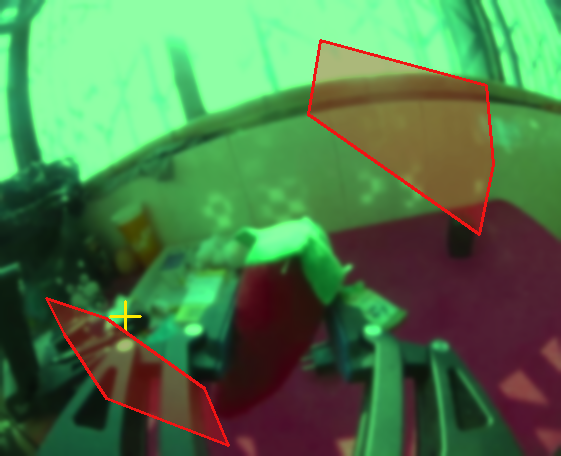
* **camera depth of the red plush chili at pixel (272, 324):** 9 centimeters.
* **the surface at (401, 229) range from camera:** 44 centimeters.
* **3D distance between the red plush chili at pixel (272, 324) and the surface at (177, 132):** 49 centimeters.
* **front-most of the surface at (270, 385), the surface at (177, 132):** The surface at (270, 385).
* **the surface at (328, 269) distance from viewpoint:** 9 centimeters.
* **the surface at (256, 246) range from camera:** 10 centimeters.
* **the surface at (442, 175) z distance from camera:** 41 centimeters.
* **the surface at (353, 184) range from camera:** 45 centimeters.
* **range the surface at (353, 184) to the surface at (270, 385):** 42 centimeters.
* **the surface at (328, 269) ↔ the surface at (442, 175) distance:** 48 centimeters.
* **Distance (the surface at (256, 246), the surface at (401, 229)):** 42 centimeters.
